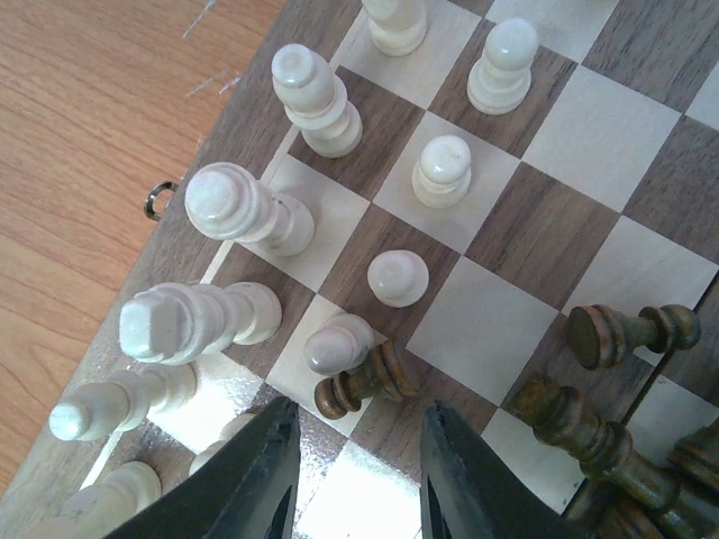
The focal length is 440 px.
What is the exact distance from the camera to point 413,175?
11.8 cm

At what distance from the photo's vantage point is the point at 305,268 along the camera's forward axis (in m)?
0.129

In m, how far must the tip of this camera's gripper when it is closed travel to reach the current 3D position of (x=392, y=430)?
0.032

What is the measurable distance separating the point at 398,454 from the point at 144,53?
6.67 inches

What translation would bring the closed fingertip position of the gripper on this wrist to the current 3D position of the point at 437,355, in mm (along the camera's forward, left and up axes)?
(27, -20, 8)

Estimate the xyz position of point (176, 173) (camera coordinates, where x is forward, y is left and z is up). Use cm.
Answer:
(16.3, 6.8, 3.5)

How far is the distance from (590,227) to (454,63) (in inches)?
2.34

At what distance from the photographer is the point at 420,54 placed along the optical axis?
12.6 cm

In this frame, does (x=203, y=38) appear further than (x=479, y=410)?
Yes

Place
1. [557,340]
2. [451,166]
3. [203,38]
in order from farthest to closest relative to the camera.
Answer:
[203,38] > [557,340] > [451,166]

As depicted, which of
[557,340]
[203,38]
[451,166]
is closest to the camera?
[451,166]

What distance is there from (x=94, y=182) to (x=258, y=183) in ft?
0.371

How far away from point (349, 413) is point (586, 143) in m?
0.099

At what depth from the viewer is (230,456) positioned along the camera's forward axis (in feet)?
0.210

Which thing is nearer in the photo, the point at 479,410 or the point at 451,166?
the point at 451,166

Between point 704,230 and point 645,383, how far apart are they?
43 millimetres

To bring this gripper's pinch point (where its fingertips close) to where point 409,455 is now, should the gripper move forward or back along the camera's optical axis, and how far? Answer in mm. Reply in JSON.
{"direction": "forward", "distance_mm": 27}

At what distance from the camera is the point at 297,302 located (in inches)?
5.08

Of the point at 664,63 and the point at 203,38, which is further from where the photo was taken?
the point at 203,38

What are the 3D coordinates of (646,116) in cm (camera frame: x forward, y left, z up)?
(11.6, -7.7, 4.0)

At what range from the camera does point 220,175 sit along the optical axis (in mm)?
84

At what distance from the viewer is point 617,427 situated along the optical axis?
0.105 metres

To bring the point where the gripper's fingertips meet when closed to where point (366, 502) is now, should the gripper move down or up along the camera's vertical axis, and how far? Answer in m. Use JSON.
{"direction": "down", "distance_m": 0.034}

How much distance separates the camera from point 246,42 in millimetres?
161

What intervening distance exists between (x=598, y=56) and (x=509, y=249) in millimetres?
58

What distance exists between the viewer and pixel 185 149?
0.534 feet

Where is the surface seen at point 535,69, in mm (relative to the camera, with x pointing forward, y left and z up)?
(121, -49, 55)
